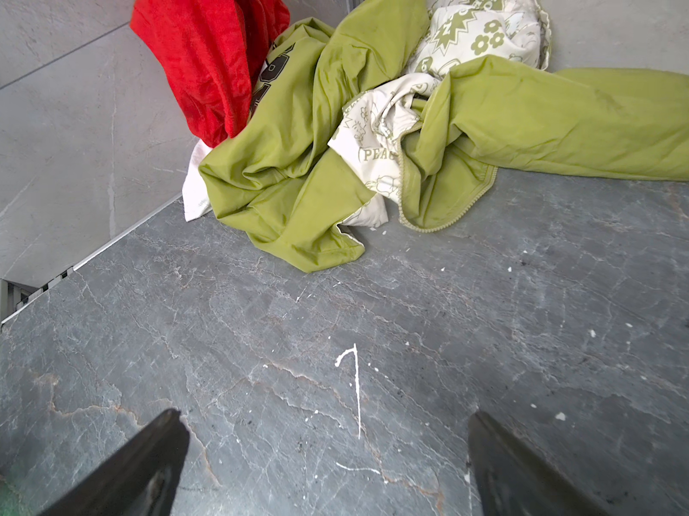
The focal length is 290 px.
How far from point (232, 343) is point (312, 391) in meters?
0.096

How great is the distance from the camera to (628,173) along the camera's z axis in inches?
11.63

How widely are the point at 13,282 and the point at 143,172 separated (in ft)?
0.825

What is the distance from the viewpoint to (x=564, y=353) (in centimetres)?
23.5

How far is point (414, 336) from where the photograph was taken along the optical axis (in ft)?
0.855

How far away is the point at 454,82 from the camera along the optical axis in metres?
0.297

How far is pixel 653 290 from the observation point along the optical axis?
0.818 feet

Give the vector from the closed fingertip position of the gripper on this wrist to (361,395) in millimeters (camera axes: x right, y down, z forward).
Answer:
(20, 57, 148)

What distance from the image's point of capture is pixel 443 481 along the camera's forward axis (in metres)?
0.205

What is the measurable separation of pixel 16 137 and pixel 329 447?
1.687ft

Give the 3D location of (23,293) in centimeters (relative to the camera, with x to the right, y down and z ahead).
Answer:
(-51.0, 5.3, 42.6)

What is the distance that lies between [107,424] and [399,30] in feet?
1.618

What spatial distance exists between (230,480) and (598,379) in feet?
0.941

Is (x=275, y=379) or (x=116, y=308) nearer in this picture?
(x=275, y=379)

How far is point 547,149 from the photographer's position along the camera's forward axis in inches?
11.56

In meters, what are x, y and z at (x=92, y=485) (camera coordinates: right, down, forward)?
(-0.054, 0.046, 0.059)

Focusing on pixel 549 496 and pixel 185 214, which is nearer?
pixel 549 496

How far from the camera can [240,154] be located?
0.325 meters

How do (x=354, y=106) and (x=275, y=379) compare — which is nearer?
(x=275, y=379)

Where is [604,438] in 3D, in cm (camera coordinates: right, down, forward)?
(17.3, 11.3, 20.5)

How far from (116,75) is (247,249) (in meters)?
0.298

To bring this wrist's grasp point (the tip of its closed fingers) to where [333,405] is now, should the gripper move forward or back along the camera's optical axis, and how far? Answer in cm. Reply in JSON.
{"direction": "forward", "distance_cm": 14.7}

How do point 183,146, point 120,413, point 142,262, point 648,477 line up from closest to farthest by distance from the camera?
point 648,477 → point 120,413 → point 142,262 → point 183,146

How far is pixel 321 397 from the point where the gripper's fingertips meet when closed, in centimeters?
16.4

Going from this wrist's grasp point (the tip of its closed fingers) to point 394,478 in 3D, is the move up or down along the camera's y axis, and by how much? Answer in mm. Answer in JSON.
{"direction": "down", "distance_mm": 98}

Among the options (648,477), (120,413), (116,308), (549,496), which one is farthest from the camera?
(116,308)

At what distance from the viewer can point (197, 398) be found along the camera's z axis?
263 millimetres
